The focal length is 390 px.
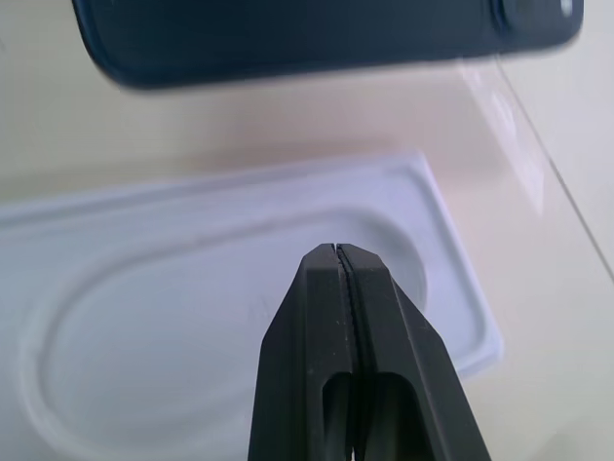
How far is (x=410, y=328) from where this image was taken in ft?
0.22

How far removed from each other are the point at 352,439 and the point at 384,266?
0.03m

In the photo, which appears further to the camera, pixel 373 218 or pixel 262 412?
pixel 373 218

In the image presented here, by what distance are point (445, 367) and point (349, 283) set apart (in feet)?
0.07

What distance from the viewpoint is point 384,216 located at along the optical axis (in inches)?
5.75

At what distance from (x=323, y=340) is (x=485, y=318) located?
4.48 inches

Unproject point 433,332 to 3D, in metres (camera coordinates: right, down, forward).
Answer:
(0.022, 0.018, 0.067)

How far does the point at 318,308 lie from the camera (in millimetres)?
67

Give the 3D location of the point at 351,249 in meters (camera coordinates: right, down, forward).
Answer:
(0.010, 0.004, 0.088)

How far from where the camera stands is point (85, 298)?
118mm

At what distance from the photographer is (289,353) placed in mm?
62

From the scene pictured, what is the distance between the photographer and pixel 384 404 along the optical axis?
0.195ft

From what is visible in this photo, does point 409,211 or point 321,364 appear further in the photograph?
point 409,211

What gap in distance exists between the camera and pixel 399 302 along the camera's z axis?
7.0cm

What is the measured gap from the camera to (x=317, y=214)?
0.445 feet

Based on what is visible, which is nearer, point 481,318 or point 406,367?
point 406,367

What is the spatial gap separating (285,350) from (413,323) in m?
0.02

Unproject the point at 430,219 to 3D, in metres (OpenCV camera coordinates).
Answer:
(0.050, -0.004, 0.156)

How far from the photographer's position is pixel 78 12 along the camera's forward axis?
0.09 metres

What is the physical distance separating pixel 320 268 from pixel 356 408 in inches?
1.05
